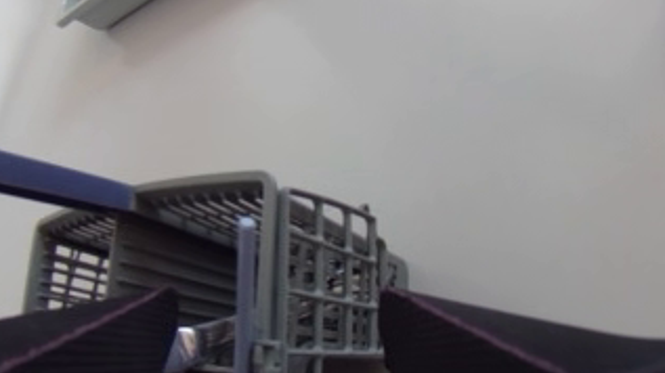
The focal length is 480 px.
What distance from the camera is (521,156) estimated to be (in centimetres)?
22.0

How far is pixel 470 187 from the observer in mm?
228

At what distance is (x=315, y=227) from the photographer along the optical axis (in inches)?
5.98

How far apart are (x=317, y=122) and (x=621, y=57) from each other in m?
0.181

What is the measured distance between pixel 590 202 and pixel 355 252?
11.4cm

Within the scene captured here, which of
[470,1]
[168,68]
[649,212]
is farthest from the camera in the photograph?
[168,68]

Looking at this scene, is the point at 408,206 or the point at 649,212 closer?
the point at 649,212

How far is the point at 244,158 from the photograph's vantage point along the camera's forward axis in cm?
31.0

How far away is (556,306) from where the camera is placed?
191 millimetres

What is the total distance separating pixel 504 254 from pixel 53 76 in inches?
22.94

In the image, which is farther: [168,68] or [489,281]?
[168,68]

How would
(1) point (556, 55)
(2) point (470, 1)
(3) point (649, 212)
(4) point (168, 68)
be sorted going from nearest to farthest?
(3) point (649, 212) → (1) point (556, 55) → (2) point (470, 1) → (4) point (168, 68)

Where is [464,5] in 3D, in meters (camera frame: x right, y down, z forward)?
(0.080, -0.106, 0.261)

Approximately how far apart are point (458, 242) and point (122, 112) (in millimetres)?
331

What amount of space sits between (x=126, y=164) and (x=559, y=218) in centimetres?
33.4

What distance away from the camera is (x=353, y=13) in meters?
0.302

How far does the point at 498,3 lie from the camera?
0.249 m

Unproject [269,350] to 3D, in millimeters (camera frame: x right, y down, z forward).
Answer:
(-16, 44, 119)

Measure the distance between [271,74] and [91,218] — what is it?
0.173 metres

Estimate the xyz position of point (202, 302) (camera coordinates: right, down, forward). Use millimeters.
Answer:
(-55, 51, 195)

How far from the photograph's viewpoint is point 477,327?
70 millimetres

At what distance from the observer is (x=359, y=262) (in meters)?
0.174

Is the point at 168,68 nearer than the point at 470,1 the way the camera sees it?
No
